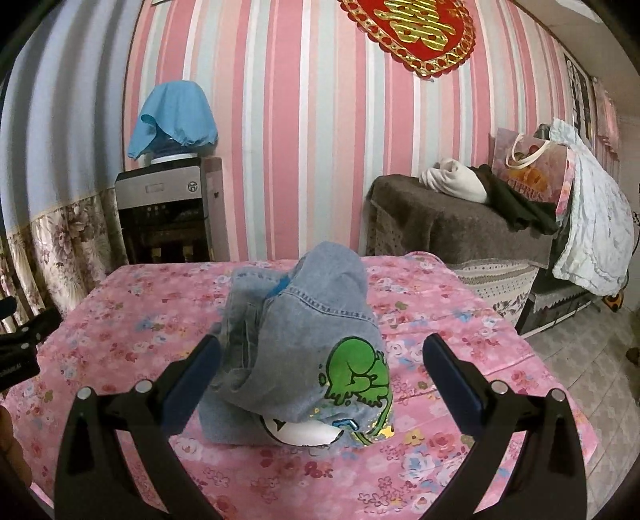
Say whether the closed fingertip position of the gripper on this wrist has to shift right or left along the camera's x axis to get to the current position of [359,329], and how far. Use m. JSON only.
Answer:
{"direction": "right", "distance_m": 0.044}

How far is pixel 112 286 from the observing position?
0.500m

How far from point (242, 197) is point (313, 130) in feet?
1.370

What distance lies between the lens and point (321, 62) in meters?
0.793

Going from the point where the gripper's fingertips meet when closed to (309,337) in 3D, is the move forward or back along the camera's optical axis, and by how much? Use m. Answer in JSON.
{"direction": "forward", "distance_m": 0.132}

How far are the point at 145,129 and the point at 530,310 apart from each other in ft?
6.995

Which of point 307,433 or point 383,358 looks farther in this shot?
point 383,358

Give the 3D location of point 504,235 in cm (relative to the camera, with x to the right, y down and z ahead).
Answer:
(64.4, -9.6, 68.5)

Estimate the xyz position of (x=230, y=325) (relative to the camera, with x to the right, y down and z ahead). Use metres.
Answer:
(-0.113, 0.079, 0.289)

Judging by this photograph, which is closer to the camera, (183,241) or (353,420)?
(353,420)

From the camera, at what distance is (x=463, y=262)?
0.694 metres

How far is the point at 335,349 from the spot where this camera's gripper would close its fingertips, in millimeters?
139

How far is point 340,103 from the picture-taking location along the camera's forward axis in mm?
888

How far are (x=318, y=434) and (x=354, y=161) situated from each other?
3.351ft

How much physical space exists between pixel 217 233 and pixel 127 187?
1.313 feet

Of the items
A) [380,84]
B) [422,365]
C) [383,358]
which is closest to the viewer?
[383,358]

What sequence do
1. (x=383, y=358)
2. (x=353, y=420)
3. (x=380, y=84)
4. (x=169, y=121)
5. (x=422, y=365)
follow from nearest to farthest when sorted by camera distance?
(x=353, y=420) → (x=383, y=358) → (x=422, y=365) → (x=169, y=121) → (x=380, y=84)

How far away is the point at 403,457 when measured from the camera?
7.76 inches

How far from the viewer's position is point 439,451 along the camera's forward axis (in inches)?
7.68

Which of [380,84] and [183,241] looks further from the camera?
[380,84]

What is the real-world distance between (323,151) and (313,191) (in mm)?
180

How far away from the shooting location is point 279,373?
0.682 ft

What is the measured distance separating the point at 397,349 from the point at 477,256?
1.828ft

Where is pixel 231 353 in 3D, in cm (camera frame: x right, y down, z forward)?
(-10.3, 10.5, 26.0)

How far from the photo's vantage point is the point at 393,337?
38.0 cm

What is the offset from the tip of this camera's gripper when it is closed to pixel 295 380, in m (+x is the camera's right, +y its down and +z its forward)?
(-0.024, 0.073, 0.082)

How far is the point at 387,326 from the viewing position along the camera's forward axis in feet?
1.340
